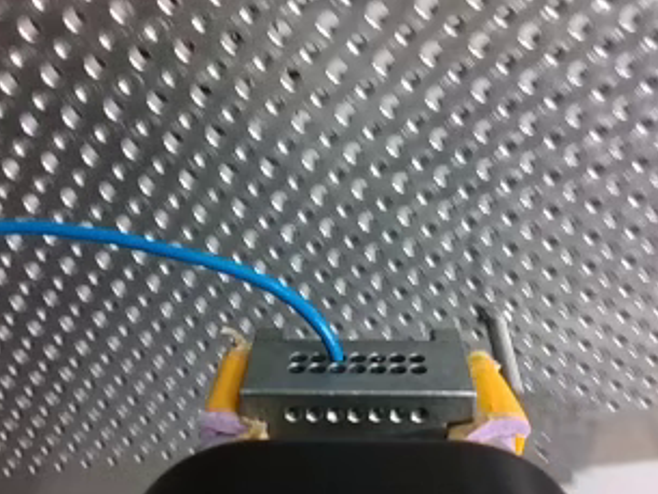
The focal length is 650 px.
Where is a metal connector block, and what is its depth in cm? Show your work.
Position in the image: (395, 391)
Endpoints: (244, 383), (471, 383)
Span in the image = 471 - 244 = 227 px
True span: about 4.0 cm
Depth = focal length * true span / span in the image = 650 * 4.0 / 227 = 11.5 cm
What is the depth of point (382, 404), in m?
0.111
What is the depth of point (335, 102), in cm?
28.7
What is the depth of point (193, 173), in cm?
31.4
